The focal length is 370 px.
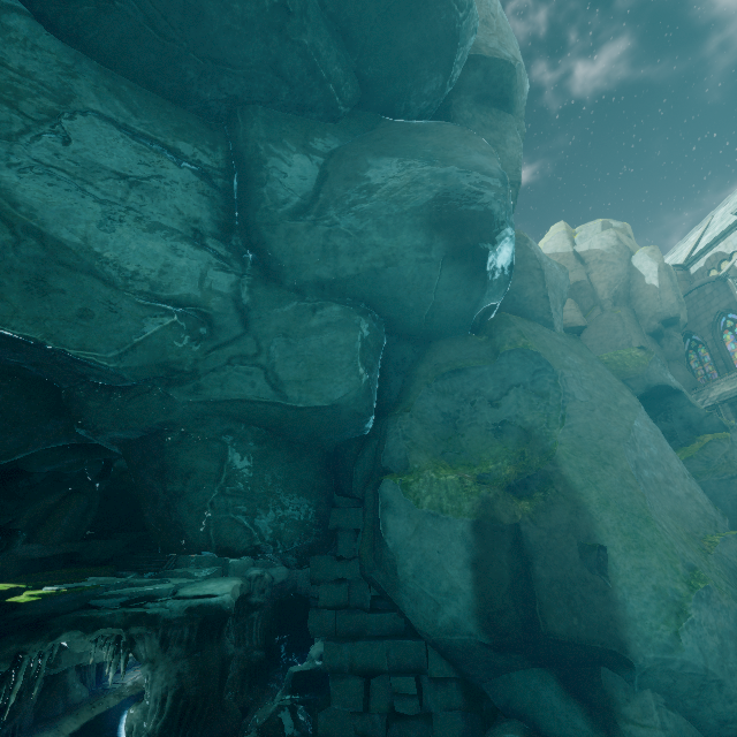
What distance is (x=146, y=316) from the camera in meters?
4.86

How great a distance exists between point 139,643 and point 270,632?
10.8 meters

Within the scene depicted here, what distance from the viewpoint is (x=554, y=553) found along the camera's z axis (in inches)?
154

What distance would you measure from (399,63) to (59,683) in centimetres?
3368

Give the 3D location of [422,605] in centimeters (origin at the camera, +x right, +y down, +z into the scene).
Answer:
(62, 274, 427)

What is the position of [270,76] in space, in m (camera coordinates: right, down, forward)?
(-1.46, -4.34, 5.48)

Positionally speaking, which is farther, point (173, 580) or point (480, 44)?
point (173, 580)

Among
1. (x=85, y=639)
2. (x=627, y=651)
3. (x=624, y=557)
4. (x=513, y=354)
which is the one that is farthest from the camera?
(x=85, y=639)

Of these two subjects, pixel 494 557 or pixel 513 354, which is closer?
pixel 494 557

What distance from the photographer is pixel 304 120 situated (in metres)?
6.13

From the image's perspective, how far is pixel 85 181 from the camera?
4.71 m

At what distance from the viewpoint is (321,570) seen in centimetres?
705

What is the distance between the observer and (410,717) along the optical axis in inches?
228

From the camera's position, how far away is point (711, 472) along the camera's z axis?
249 inches

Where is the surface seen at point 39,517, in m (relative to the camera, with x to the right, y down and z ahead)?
(-20.34, 9.23, 22.80)

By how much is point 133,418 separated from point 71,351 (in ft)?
4.97

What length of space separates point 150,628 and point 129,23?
22654mm

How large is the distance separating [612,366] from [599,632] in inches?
228

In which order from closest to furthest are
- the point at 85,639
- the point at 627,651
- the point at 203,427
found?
the point at 627,651, the point at 203,427, the point at 85,639

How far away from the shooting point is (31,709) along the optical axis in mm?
19562

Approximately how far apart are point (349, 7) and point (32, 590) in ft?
86.5

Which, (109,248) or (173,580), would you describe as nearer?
(109,248)

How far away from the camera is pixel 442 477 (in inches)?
195
